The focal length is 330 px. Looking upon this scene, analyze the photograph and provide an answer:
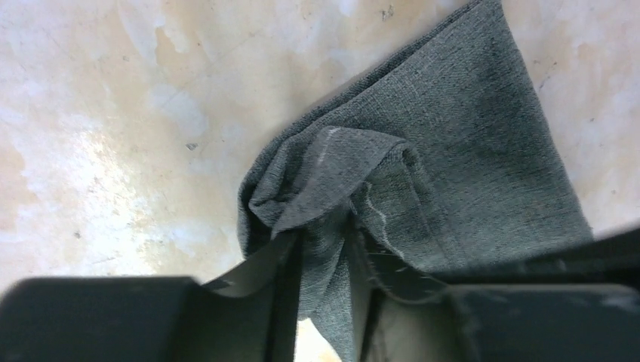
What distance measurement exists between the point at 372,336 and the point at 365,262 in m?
0.027

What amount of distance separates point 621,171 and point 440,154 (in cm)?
12.6

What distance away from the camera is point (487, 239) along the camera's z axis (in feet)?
0.609

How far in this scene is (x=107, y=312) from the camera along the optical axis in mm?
31

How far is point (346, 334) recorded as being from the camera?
0.183m

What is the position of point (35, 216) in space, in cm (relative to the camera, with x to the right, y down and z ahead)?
(-12.1, 1.5, 13.5)

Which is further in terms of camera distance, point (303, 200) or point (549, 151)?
point (549, 151)

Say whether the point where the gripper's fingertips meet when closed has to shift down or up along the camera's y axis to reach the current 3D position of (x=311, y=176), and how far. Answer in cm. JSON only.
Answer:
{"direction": "up", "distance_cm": 2.1}

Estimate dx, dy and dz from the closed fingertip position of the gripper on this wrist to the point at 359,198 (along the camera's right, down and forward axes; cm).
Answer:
(1.6, -1.1, 0.7)

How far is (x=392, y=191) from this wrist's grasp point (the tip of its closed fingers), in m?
0.038

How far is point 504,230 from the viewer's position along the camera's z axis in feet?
0.604

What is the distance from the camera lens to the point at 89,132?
129 millimetres

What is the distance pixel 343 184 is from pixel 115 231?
0.340 ft

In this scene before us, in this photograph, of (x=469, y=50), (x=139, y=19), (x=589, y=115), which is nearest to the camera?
(x=139, y=19)

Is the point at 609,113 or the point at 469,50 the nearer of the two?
the point at 469,50

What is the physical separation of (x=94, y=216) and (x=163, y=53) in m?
0.076

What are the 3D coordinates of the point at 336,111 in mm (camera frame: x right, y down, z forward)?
(5, -30, 144)

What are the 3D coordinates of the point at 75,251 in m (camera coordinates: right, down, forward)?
(-0.111, 0.031, 0.143)

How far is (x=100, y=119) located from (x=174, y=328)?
129mm

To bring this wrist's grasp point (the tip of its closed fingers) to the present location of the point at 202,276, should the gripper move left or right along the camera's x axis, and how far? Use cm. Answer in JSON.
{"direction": "left", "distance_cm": 6.0}

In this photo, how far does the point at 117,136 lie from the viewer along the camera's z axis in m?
0.132

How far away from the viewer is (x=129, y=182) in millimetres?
138

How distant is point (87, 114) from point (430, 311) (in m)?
0.144

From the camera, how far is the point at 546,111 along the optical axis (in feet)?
0.556

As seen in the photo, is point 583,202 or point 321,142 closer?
point 321,142

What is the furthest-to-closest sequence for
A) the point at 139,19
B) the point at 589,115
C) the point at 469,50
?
the point at 589,115 → the point at 469,50 → the point at 139,19

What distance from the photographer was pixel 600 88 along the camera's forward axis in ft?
0.565
